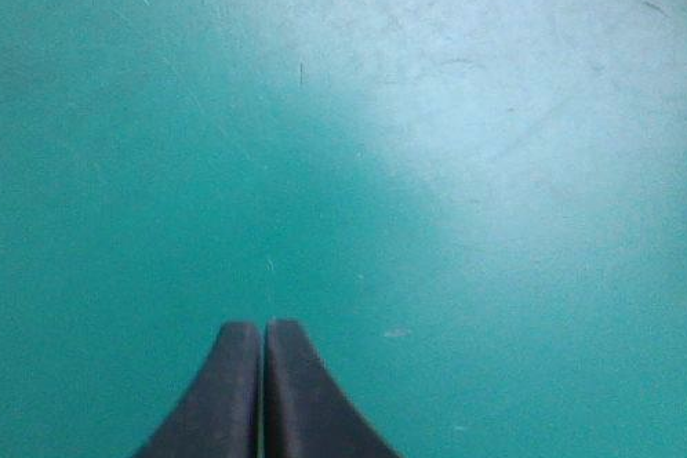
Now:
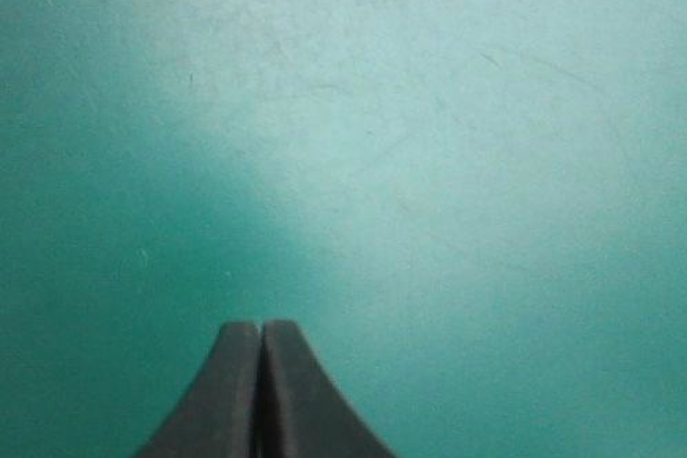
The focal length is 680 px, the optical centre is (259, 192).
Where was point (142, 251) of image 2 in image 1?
[264, 257]
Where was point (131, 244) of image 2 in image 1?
[252, 251]
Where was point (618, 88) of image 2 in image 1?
out of view
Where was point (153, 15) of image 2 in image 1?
[255, 2]
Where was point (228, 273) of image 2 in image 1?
[357, 275]
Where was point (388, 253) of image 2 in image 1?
[538, 243]
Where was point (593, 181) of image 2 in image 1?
out of view
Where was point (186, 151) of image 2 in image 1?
[302, 147]
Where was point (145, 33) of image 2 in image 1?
[247, 23]
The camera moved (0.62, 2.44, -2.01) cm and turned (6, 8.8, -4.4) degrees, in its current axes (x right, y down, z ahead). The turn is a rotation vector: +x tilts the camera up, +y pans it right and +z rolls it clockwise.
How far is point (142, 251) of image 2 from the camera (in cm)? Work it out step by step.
Same point in image 1: (264, 257)
Lens distortion: small
Without the rotation = (264, 257) rotated by (-6, -8.8, 4.4) degrees = (150, 327)
Disparity in y = 327 - 251 = 76 px
Pixels from centre = 327 - 192 = 135 px
Depth = (focal length * move down - pixels from centre * move ahead) / disparity = (680 * 2.44 - 135 * (-2.01)) / 76 = (1659.2 - (-271.35)) / 76 = 1930.55 / 76 = 25.4 cm
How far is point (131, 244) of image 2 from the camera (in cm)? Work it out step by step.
Same point in image 1: (252, 251)
Lens distortion: small
Without the rotation = (252, 251) rotated by (-6, -8.8, 4.4) degrees = (138, 320)
Disparity in y = 320 - 244 = 76 px
Pixels from centre = 320 - 192 = 128 px
Depth = (focal length * move down - pixels from centre * move ahead) / disparity = (680 * 2.44 - 128 * (-2.01)) / 76 = (1659.2 - (-257.28)) / 76 = 1916.48 / 76 = 25.2 cm
